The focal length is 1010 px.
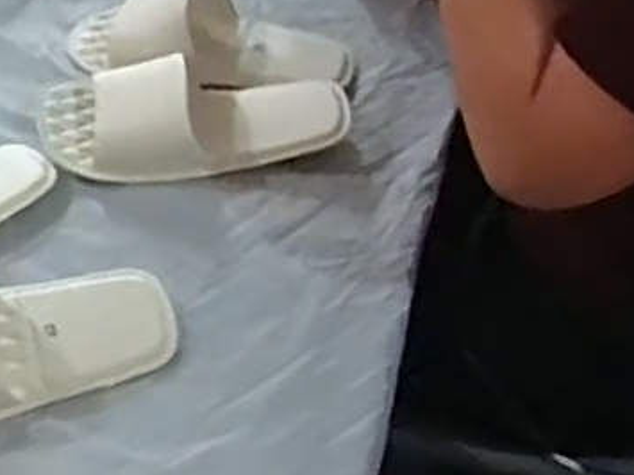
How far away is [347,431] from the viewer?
25.15 inches

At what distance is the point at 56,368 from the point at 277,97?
286mm

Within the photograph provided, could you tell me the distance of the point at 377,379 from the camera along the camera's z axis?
0.67 m

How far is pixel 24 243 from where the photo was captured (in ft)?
2.33

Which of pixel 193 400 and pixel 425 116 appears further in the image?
pixel 425 116

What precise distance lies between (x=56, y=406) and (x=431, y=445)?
13.87 inches

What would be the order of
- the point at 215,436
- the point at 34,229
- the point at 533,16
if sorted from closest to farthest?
the point at 533,16 < the point at 215,436 < the point at 34,229

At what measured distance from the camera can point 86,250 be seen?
0.71 meters

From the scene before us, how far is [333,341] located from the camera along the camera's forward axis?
0.68 metres

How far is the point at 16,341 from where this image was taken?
634 millimetres

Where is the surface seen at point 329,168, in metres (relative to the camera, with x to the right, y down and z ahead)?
(0.009, -0.052, 0.783)

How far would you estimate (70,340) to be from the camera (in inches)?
25.31

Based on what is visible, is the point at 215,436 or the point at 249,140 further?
the point at 249,140

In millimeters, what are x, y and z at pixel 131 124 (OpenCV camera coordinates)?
(-139, -84, 750)

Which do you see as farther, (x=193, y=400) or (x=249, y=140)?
(x=249, y=140)

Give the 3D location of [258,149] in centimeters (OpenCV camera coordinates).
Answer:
(-4.5, -6.6, 76.9)

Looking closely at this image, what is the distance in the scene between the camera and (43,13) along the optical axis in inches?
33.95

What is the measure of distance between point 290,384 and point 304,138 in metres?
0.20

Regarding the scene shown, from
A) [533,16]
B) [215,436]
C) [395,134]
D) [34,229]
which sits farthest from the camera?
[395,134]

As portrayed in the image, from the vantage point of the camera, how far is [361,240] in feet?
2.42

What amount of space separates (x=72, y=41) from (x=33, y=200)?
17.4 cm

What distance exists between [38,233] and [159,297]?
0.11 metres

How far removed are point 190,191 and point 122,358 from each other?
150 mm
